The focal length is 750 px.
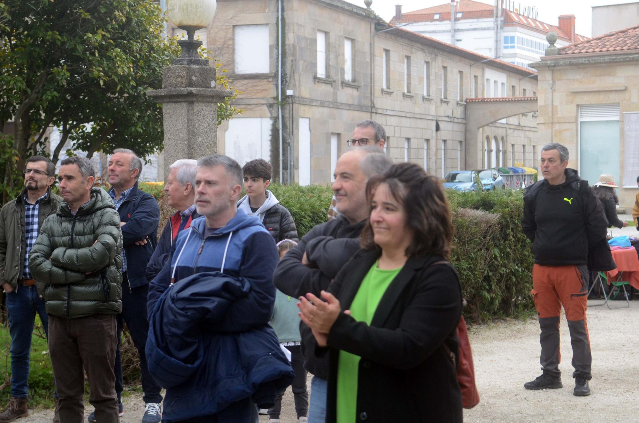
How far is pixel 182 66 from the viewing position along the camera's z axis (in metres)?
8.01

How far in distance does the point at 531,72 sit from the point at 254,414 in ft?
183

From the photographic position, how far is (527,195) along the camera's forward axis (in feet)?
22.7

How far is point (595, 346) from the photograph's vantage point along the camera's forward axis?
8.50 metres

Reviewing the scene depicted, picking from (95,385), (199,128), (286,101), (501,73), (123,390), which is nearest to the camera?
(95,385)

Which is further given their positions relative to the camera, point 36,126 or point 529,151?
point 529,151

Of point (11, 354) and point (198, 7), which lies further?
point (198, 7)

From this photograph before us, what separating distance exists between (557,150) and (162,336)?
420 centimetres

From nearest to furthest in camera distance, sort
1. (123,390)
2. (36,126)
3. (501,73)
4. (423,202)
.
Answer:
(423,202)
(123,390)
(36,126)
(501,73)

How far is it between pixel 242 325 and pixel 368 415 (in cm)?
109

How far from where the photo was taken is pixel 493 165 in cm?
5084

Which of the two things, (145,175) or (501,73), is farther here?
(501,73)

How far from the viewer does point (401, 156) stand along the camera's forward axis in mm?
38594

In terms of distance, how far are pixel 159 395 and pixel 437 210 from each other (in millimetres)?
3811

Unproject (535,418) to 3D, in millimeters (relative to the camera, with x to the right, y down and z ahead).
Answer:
(1709, 1642, 5984)

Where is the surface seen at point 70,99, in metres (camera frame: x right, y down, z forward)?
(-3.84, -1.74, 11.65)

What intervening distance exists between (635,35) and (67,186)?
2609 centimetres

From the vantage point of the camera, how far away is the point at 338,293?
117 inches

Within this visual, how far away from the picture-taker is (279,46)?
3003cm

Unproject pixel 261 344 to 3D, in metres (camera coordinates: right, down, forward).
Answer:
(-0.28, 0.66, 3.73)

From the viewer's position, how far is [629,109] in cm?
2595

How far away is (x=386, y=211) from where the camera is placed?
2.81 m

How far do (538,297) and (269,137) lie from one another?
2458cm
